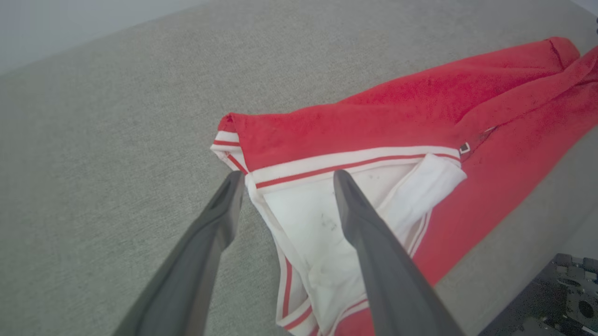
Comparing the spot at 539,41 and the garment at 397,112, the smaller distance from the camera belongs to the garment at 397,112.
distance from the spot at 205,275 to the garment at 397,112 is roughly 20.9cm
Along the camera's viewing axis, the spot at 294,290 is 15.3cm out.
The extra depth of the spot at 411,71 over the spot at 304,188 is 7.8cm.
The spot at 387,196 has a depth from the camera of 16.1cm.
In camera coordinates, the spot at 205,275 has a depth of 6.6cm.
